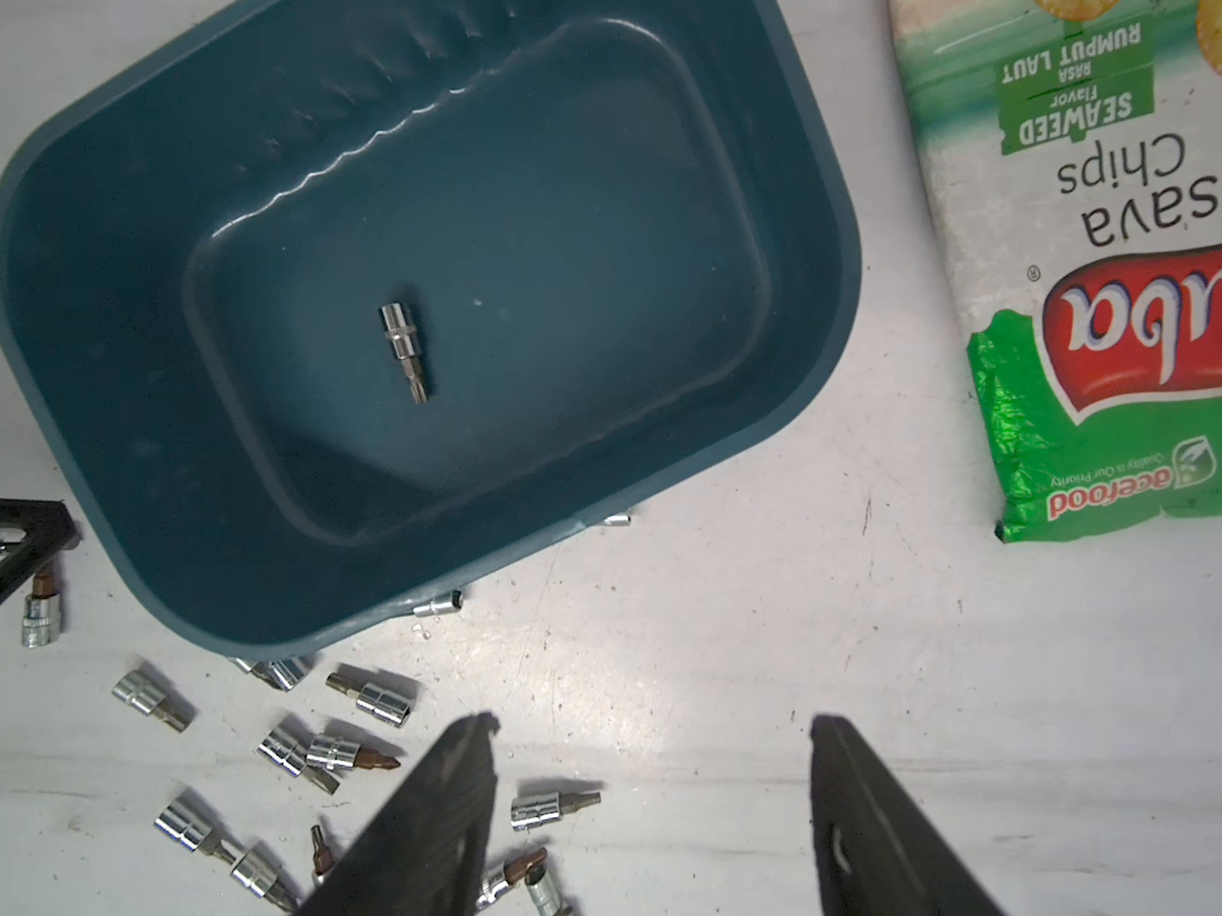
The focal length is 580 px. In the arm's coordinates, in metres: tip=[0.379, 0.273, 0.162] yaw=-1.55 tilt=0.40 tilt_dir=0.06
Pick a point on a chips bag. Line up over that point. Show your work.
Chips bag: pixel (1193, 88)
Where the gripper would land: (662, 526)
Offset right in the image ≈ 0.181 m
Offset up in the image ≈ 0.150 m
Image right, in the arm's axes = (cos(yaw), sin(yaw)) = (cos(-1.55), sin(-1.55)) = (0.021, -1.000)
Image up, in the arm's axes = (-sin(yaw), cos(yaw)) = (1.000, 0.021)
Move = offset right × image right + offset up × image up = 0.181 × (0.021, -1.000) + 0.150 × (1.000, 0.021) = (0.154, -0.178) m
New position = tip + move = (0.379, 0.273) + (0.154, -0.178) = (0.533, 0.095) m
Length of the move = √(0.154² + (-0.178)²) = 0.235 m
Already lined up (within 0.02 m)? 0.235 ≥ 0.02, so no
